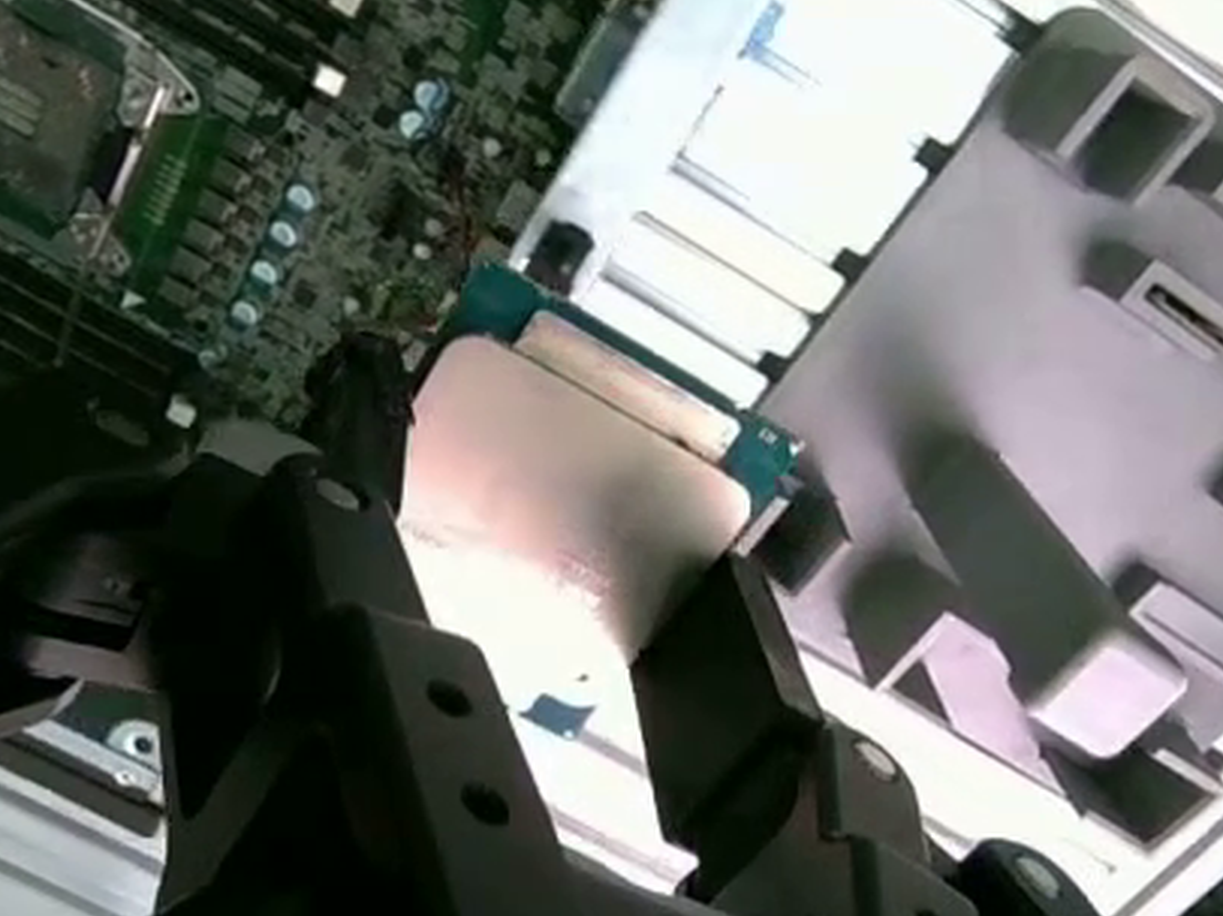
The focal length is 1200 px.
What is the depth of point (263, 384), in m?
0.400
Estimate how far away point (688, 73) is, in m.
0.206
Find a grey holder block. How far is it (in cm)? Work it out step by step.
Position in the image: (1094, 679)
Edges: (992, 635), (1081, 558)
Span in pixels = sqrt((1081 - 992)^2 + (635 - 558)^2) = 118 px
Physical span: about 3.0 cm
Distance from the camera = focal length * physical span / span in pixels = 1200 * 3.0 / 118 = 30.5 cm
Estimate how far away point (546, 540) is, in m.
0.152
